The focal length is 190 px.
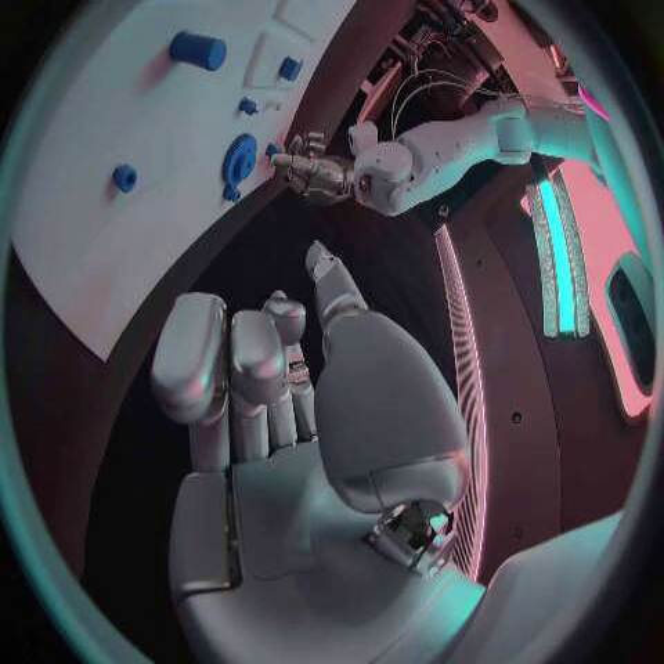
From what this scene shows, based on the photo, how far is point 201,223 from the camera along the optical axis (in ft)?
0.653

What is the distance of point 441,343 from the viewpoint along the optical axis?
52.03 inches

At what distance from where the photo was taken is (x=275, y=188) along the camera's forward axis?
41.3 cm

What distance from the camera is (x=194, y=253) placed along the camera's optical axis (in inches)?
9.19

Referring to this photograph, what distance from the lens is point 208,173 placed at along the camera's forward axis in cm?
15.6

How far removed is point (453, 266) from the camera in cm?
184.6

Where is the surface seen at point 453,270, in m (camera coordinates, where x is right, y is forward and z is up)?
(1.446, 1.816, 0.557)

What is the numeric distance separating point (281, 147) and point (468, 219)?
267.1cm

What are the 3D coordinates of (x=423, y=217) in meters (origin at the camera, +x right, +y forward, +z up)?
(1.447, 2.382, 1.361)

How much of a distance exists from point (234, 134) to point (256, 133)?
52 mm

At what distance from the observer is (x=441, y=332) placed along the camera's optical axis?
1381mm

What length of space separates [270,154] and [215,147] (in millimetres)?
135

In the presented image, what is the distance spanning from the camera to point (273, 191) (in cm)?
40.5

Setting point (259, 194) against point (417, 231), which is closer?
point (259, 194)

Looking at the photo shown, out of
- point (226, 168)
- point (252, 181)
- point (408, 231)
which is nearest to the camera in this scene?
point (226, 168)

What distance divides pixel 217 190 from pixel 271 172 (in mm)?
164

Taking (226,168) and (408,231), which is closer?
(226,168)

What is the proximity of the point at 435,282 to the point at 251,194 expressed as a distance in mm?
1846

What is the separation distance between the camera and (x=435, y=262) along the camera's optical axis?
6.256ft

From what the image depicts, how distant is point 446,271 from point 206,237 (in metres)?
2.352

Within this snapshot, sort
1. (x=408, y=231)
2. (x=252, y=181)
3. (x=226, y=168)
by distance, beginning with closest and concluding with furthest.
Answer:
(x=226, y=168) < (x=252, y=181) < (x=408, y=231)

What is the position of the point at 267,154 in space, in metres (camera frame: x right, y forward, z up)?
(-0.100, 0.247, 0.236)

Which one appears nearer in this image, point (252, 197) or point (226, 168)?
point (226, 168)
